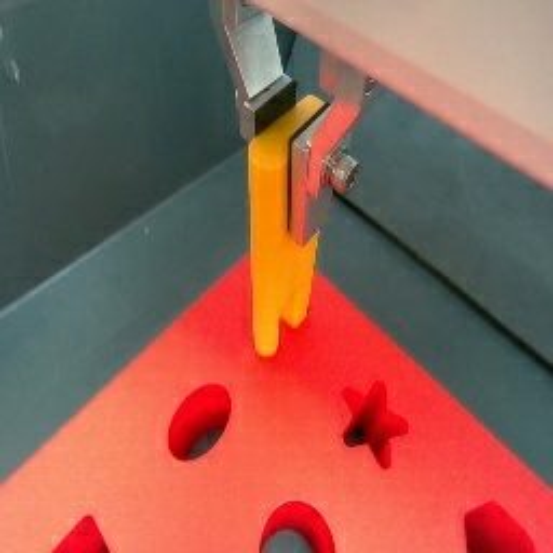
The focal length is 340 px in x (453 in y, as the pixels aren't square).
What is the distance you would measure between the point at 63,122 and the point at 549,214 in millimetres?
379

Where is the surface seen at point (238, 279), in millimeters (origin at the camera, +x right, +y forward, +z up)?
(-22, 231, -2)

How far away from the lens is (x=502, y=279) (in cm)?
27.3

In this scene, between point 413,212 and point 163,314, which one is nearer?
point 163,314

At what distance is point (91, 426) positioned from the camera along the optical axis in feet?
0.583

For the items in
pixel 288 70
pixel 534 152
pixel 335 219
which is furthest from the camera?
pixel 288 70

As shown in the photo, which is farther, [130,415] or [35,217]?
[35,217]

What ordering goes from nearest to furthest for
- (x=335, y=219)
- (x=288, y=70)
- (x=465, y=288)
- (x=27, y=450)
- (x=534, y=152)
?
(x=534, y=152), (x=27, y=450), (x=465, y=288), (x=335, y=219), (x=288, y=70)

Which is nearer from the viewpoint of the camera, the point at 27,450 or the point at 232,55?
the point at 232,55

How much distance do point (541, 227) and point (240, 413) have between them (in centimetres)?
25.3

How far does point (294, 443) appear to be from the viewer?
17.8 centimetres

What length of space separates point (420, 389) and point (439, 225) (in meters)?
0.147

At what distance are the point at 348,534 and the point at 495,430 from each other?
0.146m

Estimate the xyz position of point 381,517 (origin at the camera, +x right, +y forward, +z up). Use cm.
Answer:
(5.4, 16.2, -8.8)

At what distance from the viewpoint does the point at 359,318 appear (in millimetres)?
219

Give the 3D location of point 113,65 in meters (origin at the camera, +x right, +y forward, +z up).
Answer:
(-0.127, 0.271, 0.128)

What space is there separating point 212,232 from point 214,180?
0.195 feet

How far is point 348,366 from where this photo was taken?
20.2 centimetres

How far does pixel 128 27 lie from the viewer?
269 mm

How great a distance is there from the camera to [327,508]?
0.163 meters

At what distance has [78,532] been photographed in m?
0.156

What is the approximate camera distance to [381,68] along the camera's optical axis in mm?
72

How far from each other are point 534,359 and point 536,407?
0.109 ft
